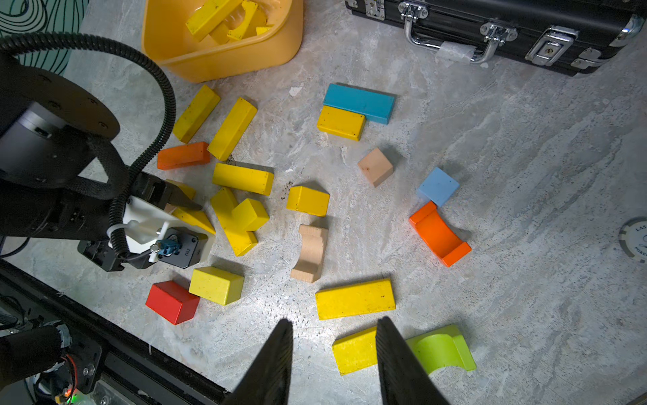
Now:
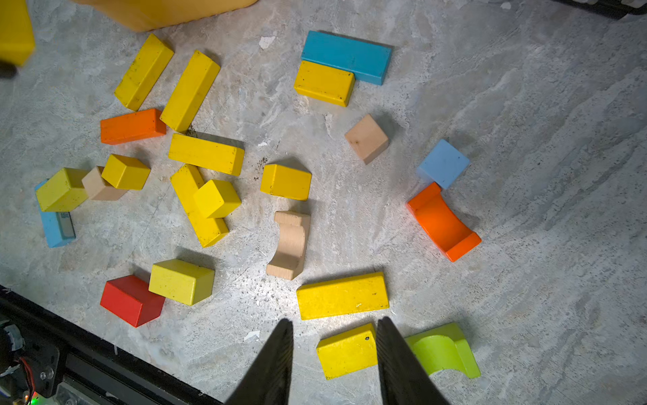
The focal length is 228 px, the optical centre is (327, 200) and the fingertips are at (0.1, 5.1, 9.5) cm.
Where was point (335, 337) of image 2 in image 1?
[349, 337]
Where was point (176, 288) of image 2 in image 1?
[212, 289]
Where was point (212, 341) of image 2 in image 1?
[238, 341]
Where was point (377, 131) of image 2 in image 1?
[384, 160]
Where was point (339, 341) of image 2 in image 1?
[352, 339]
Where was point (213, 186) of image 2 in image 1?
[248, 203]
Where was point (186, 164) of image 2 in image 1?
[225, 187]
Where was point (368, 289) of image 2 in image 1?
[377, 292]
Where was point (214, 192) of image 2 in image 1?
[249, 208]
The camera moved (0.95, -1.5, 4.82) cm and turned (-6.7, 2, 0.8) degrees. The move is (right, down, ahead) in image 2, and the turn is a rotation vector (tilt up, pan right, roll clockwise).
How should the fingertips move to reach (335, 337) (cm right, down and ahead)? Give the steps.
Match in image 1: (349, 337)
Lens distortion: small
Without the rotation = (349, 337) rotated by (6.7, -2, -0.8) degrees = (342, 302)
Disparity in y = 302 - 337 = -35 px
Pixels from centre = 302 - 200 = 102 px
Depth = (focal length * move down - pixels from centre * move ahead) / disparity = (228 * (-1.5) - 102 * 4.82) / (-35) = (-342 - 491.64) / (-35) = -833.64 / (-35) = 23.8 cm
Right of the camera ≈ 0.9 cm
Down from the camera ≈ 13.3 cm
Offset = (right, down, depth) - fingertips = (0.9, 13.3, 23.8) - (0.1, 5.1, 9.5) = (0.8, 8.2, 14.3) cm
If I closed now, would that point be between the fingertips? no
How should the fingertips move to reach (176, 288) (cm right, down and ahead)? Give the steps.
Match in image 1: (212, 289)
Lens distortion: small
Without the rotation = (212, 289) rotated by (6.7, -2, -0.8) degrees = (208, 262)
Disparity in x = 208 - 176 = 32 px
Pixels from centre = 208 - 327 = -119 px
Depth = (focal length * move right - pixels from centre * move ahead) / disparity = (228 * 0.95 - (-119) * 4.82) / 32 = (216.6 - (-573.58)) / 32 = 790.18 / 32 = 24.7 cm
Right of the camera ≈ -16.5 cm
Down from the camera ≈ 8.9 cm
Offset = (right, down, depth) - fingertips = (-16.5, 8.9, 24.7) - (0.1, 5.1, 9.5) = (-16.6, 3.8, 15.2) cm
If I closed now, would that point be between the fingertips? no
